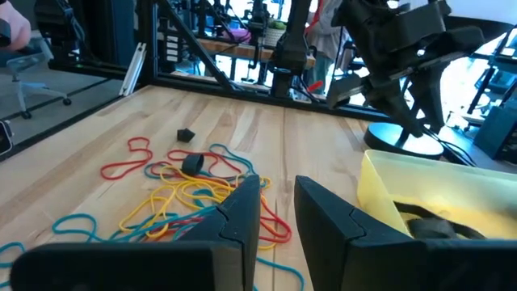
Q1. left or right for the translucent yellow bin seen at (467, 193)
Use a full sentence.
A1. Measured against the claw, the translucent yellow bin lies right.

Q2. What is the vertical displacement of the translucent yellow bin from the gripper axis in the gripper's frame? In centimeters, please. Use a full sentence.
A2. Aligning the fingers with the translucent yellow bin, as seen in the wrist camera, takes a vertical move of 15.2 cm down.

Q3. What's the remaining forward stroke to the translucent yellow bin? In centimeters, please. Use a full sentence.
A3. The approach-axis offset between the TCP and the translucent yellow bin is 24.7 cm.

